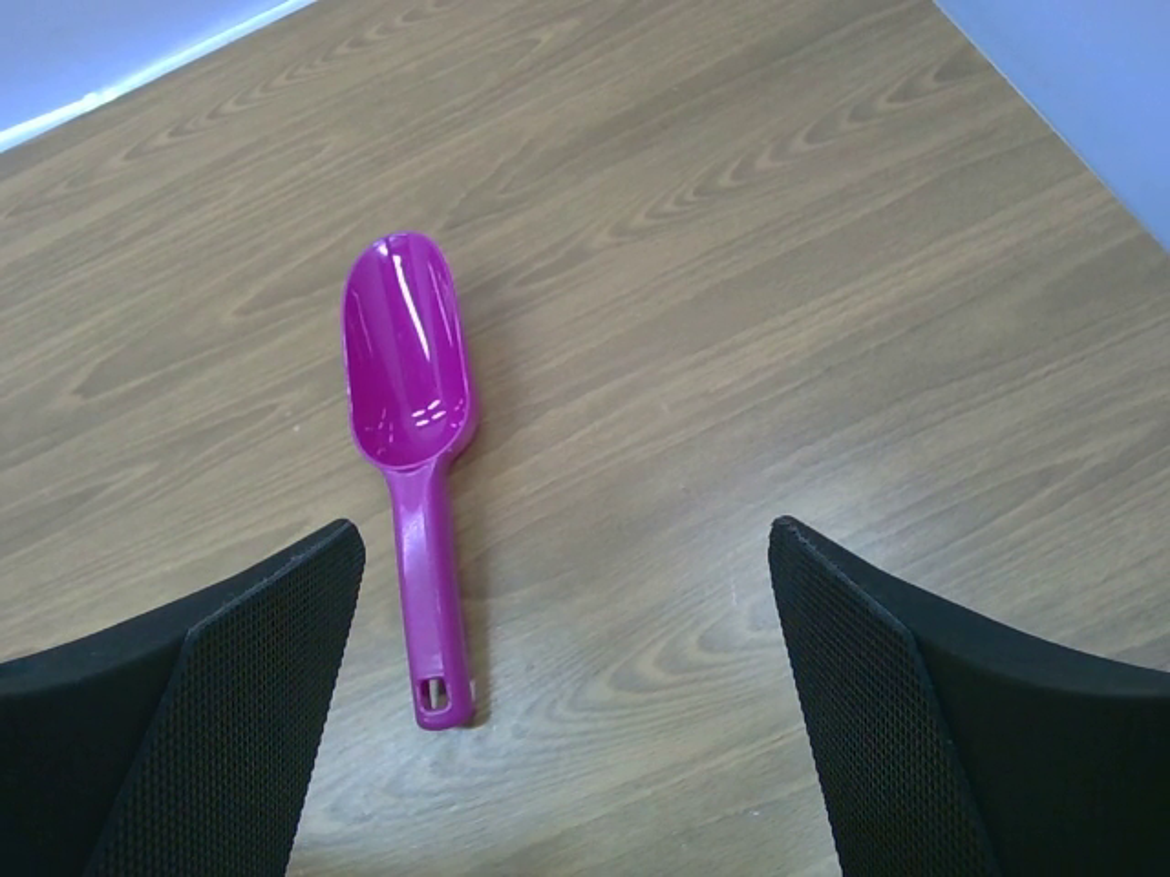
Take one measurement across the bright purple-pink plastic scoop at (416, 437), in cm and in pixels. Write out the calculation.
Actual size ≈ 22.6 cm
Endpoints: (394, 233), (447, 726)
Size in pixels = sqrt((447 - 394)^2 + (726 - 233)^2) = 496 px
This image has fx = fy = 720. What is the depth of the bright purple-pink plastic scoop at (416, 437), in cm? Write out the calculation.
Depth = focal length * actual size / size in pixels = 720 * 22.6 / 496 = 32.8 cm
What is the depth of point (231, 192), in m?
0.46
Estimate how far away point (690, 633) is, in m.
0.31
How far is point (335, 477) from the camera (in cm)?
37.0
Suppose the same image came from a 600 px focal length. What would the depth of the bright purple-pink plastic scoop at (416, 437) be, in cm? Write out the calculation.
Depth = focal length * actual size / size in pixels = 600 * 22.6 / 496 = 27.3 cm
